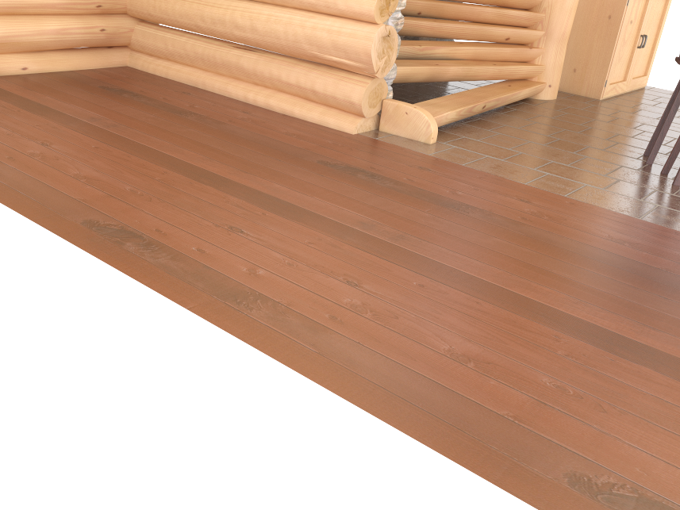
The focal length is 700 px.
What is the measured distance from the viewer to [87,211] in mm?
3787

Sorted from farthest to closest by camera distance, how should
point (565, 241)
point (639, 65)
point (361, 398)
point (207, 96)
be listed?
point (639, 65) → point (207, 96) → point (565, 241) → point (361, 398)

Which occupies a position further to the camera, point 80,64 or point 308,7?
point 80,64

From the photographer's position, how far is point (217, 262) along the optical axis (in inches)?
134

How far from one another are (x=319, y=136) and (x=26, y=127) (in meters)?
2.22

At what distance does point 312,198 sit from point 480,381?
1.98 meters

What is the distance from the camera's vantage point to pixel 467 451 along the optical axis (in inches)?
91.5

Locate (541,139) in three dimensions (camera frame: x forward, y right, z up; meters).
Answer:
(6.50, 1.83, 1.05)

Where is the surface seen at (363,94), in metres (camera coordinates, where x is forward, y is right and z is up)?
(5.79, 0.19, 1.31)

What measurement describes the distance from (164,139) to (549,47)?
493cm

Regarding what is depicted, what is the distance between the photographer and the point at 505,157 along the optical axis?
577cm

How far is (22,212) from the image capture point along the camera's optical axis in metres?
3.67

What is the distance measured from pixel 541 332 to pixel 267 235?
58.8 inches

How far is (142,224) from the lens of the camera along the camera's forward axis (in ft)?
12.2

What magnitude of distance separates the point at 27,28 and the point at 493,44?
4.84 meters

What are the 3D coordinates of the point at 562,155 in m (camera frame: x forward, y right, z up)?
(6.03, 1.88, 0.84)

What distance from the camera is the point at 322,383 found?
2579 mm

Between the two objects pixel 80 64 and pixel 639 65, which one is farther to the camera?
pixel 639 65

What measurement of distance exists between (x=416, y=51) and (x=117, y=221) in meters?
4.39

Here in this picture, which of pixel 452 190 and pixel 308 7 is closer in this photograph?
pixel 452 190

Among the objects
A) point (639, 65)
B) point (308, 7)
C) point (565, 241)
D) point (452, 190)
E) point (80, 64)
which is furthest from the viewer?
point (639, 65)

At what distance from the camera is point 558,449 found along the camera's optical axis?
7.86ft

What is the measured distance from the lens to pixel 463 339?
3.00m
